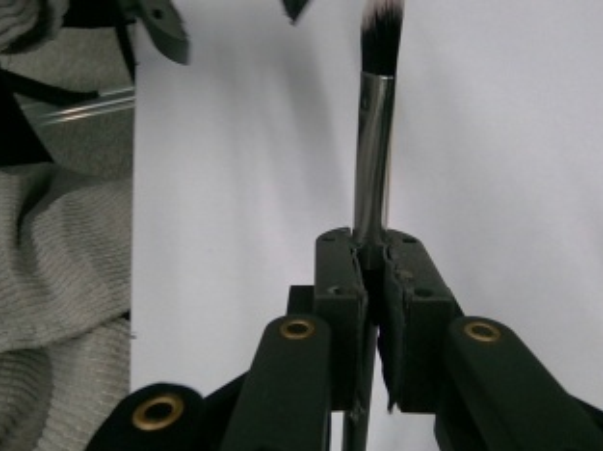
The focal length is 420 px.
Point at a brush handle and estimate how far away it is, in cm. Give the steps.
Position in the image: (376, 83)
Edges: (367, 269), (378, 76)
Apparent span = sqrt((378 - 367)^2 + (269 - 76)^2) = 193 px
Actual span: about 4.0 cm
Depth = focal length * actual span / apparent span = 420 * 4.0 / 193 = 8.7 cm
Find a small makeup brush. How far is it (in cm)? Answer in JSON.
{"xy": [382, 24], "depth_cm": 7.6}
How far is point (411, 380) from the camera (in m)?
0.08
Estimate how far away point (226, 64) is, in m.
0.30
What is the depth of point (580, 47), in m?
0.27
